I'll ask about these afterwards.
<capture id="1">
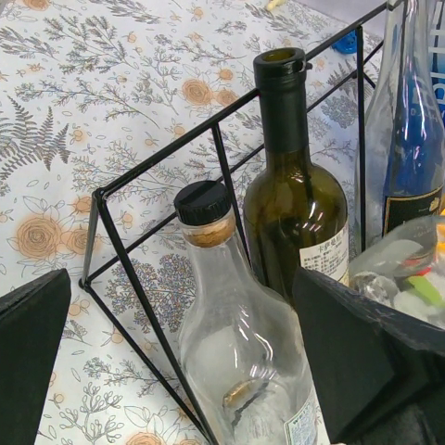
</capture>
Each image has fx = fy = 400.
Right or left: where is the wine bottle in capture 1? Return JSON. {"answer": "right"}
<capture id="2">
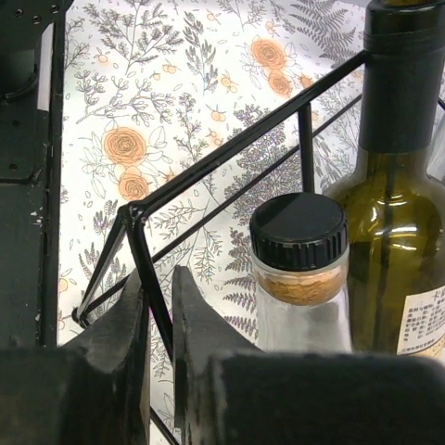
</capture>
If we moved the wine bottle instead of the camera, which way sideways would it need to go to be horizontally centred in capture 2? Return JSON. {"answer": "left"}
